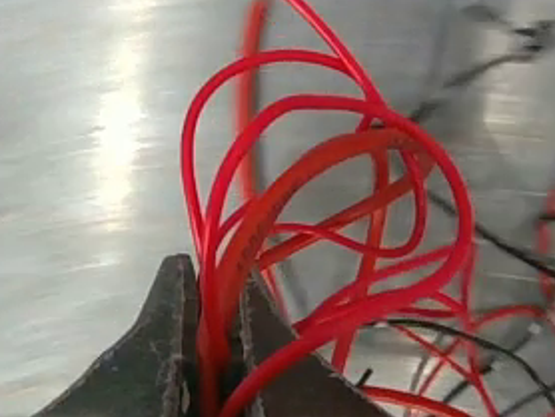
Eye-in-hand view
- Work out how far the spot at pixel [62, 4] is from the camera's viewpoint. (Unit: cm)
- Roughly 17.5 centimeters
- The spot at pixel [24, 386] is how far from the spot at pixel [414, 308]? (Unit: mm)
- Roughly 109 millimeters
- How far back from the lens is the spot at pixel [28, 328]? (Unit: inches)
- Roughly 8.1 inches
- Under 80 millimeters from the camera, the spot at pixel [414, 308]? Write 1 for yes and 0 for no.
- 0
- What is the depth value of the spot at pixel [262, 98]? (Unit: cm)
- Roughly 17.5 centimeters
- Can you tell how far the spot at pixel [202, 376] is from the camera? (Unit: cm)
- Roughly 9.1 centimeters
